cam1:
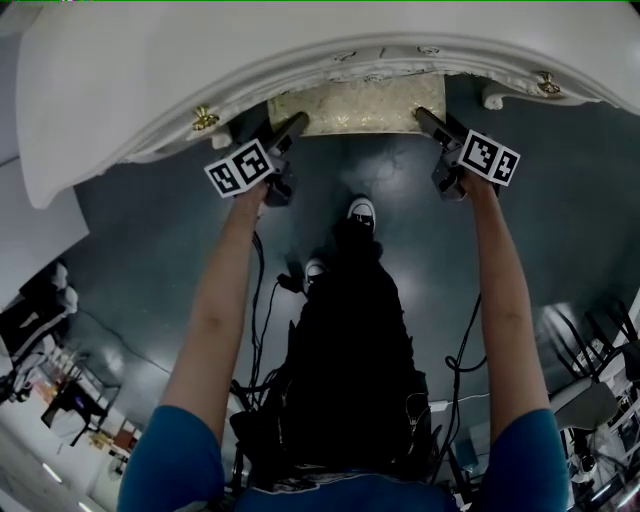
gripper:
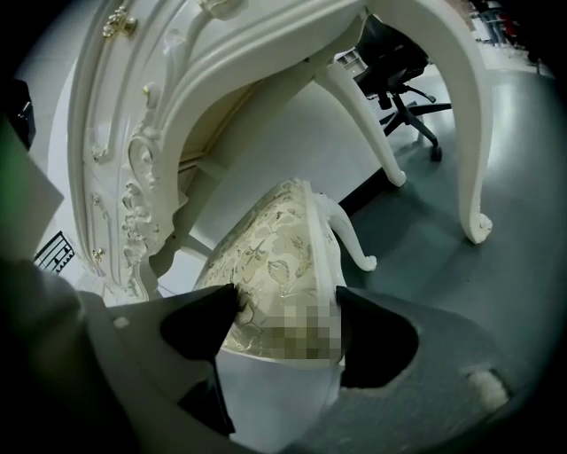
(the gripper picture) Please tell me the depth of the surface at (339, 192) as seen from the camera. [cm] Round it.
55cm.
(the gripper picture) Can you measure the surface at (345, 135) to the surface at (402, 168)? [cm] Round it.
35cm.
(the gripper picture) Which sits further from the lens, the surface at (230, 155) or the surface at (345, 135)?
The surface at (345, 135).
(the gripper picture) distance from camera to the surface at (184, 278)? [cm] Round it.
89cm.
